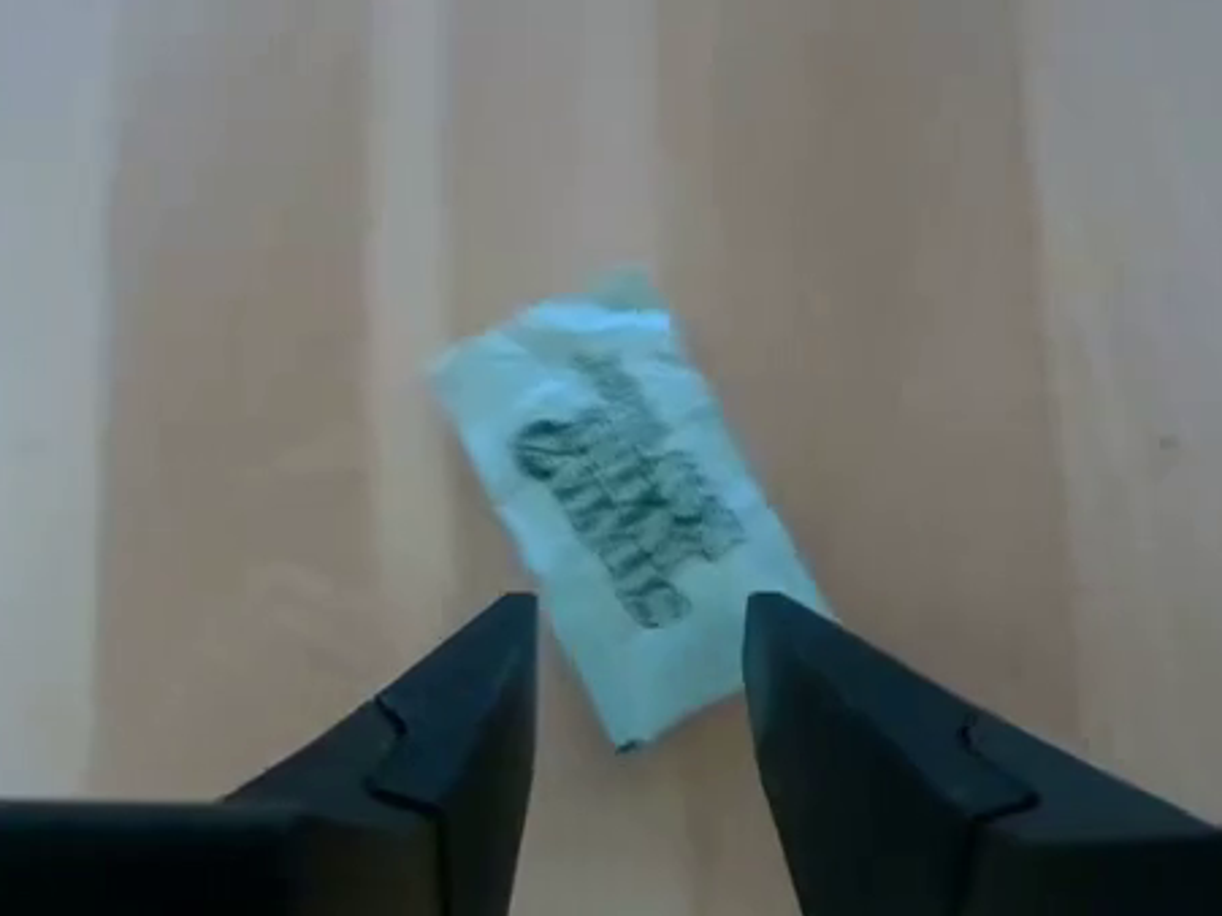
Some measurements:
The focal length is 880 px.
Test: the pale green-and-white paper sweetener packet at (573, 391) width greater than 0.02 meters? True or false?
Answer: True.
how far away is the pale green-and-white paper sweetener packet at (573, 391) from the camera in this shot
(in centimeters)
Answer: About 12.5 centimeters.
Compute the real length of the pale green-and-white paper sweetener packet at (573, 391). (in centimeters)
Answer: About 6.1 centimeters.
